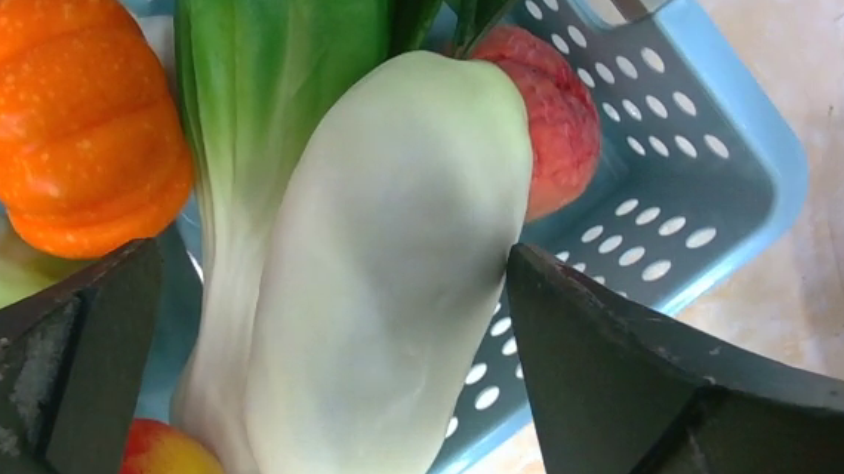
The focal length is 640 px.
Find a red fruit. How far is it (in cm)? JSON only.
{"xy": [557, 119], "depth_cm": 17.9}
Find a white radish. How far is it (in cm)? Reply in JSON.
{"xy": [387, 282], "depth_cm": 14.4}
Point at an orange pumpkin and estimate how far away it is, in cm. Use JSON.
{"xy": [61, 119], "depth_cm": 15.8}
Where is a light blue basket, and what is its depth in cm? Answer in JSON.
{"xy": [712, 178], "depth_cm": 18.3}
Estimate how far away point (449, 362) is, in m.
0.154
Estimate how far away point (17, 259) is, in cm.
19.7
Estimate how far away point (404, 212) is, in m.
0.142
